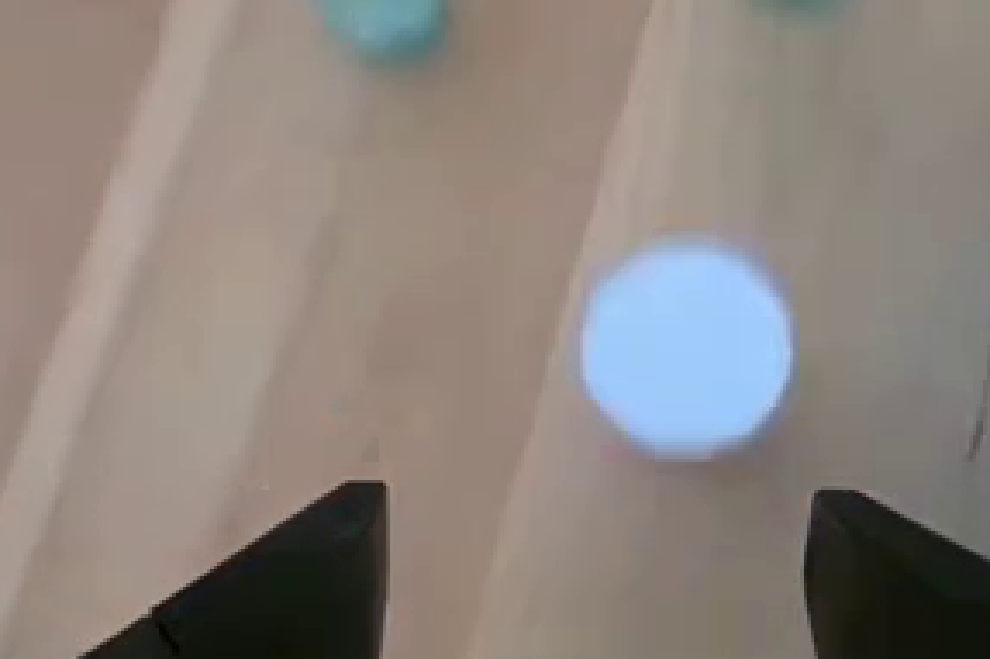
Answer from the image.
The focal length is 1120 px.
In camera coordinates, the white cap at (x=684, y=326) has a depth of 7 inches.
